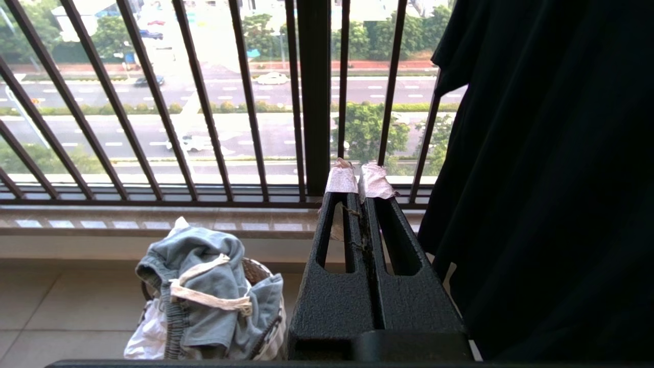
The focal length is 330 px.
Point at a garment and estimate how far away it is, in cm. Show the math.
Pixel: (212, 332)
Edges: (160, 292), (281, 293)
Size in the image = √((281 - 160)² + (293 - 292)²) = 121 px
Real size ≈ 29.1 cm
Depth = focal length · real size / size in the image = 330 · 29.1 / 121 = 79.4 cm
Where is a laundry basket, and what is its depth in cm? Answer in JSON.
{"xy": [269, 350], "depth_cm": 81.0}
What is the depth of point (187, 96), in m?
0.928
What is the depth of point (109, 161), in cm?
109.3
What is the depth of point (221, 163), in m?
1.058
